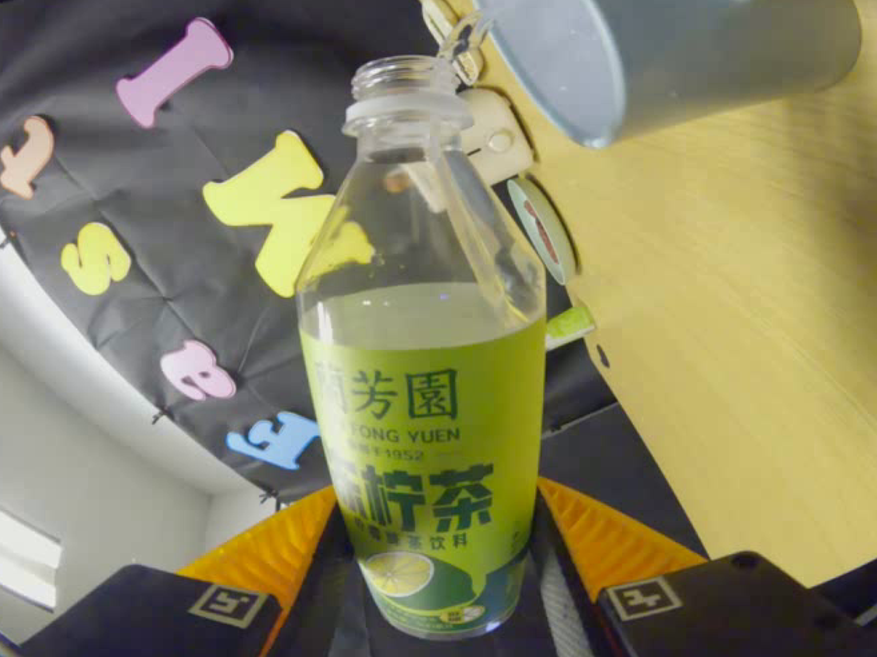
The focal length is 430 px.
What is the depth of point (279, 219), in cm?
86.1
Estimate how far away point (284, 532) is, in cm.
9.6
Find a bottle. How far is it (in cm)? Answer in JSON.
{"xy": [421, 298], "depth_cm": 8.4}
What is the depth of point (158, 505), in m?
1.676
